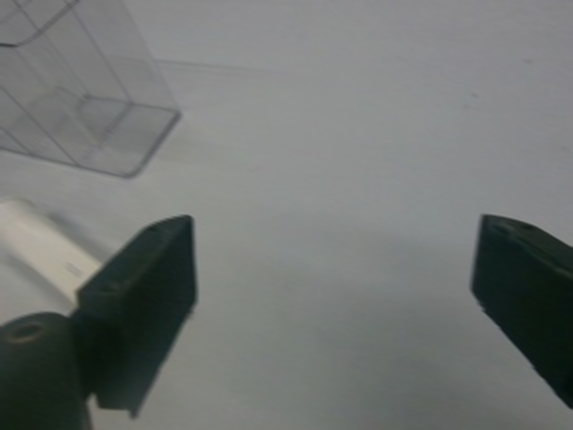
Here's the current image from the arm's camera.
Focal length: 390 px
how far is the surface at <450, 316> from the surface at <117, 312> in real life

Around 12.8 centimeters, point to point.

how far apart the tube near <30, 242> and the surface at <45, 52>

8.6 centimeters

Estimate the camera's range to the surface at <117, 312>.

Looks like 6.4 centimeters.

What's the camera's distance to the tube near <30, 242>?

That's 18.5 centimeters.

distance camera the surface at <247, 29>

About 29.6 centimeters.

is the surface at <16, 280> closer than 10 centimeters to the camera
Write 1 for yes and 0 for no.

0

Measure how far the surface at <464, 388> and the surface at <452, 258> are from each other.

Around 5.1 centimeters.

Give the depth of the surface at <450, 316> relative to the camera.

Looks like 15.0 centimeters.

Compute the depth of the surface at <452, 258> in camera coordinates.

Its depth is about 16.3 centimeters.

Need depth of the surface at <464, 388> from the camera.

13.6 centimeters from the camera.

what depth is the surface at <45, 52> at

Maybe 16.3 centimeters.

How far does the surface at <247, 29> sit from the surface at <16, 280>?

Straight line: 22.6 centimeters.

